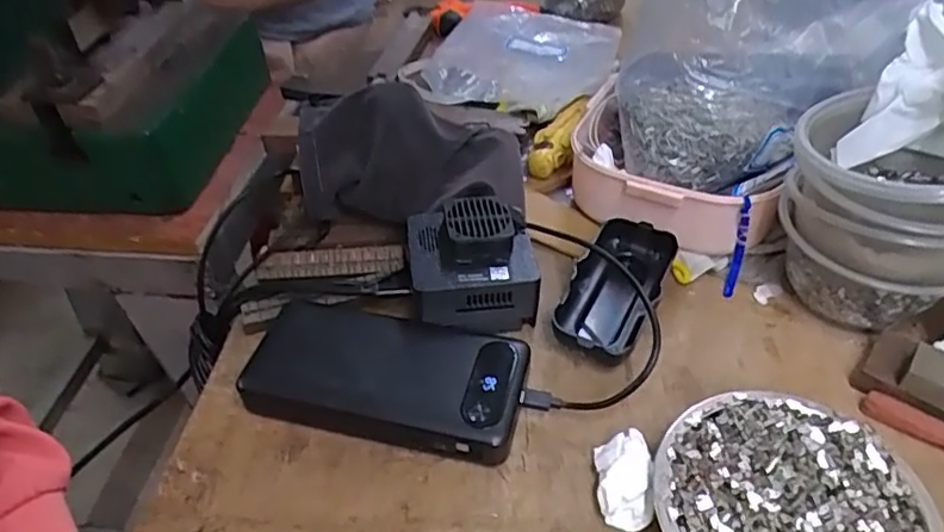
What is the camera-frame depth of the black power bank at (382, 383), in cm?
38.1
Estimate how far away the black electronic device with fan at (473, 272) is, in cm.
42.1
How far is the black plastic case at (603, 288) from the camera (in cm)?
42.0
